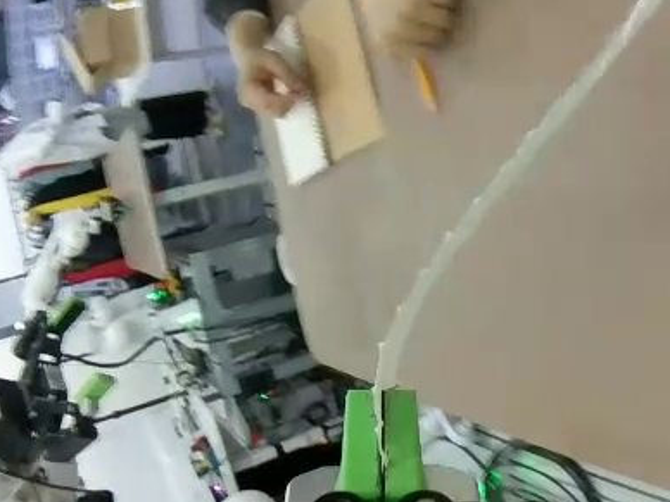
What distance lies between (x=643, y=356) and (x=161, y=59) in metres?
1.745

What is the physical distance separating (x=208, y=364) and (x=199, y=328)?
214mm

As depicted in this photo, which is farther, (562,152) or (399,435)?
(562,152)

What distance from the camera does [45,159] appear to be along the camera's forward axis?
3.715 metres

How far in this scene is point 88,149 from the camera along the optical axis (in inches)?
150.10

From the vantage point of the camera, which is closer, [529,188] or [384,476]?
[384,476]

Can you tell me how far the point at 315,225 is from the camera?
2.889 feet

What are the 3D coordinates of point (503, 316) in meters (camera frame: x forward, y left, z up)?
(0.555, -0.152, -0.060)

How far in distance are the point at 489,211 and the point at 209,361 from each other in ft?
7.081

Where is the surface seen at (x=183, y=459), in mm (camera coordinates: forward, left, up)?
(2454, 635, -856)

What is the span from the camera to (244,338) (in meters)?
2.579

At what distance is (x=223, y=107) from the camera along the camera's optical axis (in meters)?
4.136

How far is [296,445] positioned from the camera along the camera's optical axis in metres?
2.925

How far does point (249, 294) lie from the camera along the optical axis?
8.652 feet

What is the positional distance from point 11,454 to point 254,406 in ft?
8.476

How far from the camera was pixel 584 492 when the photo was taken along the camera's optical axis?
27.62 inches

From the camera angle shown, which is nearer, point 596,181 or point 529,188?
point 596,181

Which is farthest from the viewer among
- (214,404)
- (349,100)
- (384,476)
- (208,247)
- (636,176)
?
(214,404)

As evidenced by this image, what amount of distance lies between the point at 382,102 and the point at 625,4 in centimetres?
32.5

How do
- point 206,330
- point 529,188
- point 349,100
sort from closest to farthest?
point 529,188
point 349,100
point 206,330

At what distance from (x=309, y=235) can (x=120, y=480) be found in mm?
2086

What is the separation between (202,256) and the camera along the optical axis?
248.8 centimetres

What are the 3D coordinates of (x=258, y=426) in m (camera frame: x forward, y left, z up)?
(3.028, 0.391, -0.870)
